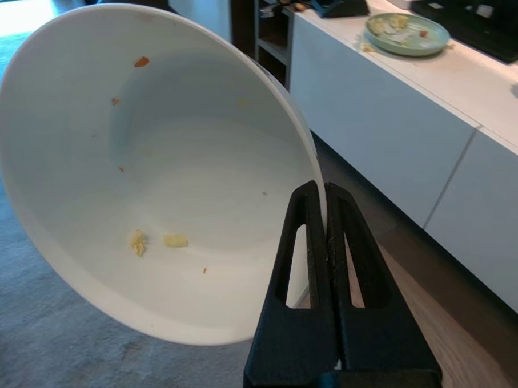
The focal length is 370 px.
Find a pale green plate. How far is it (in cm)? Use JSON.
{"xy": [403, 39], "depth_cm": 88.2}
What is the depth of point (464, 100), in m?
0.736
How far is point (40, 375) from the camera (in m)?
0.718
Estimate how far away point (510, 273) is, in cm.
74.7
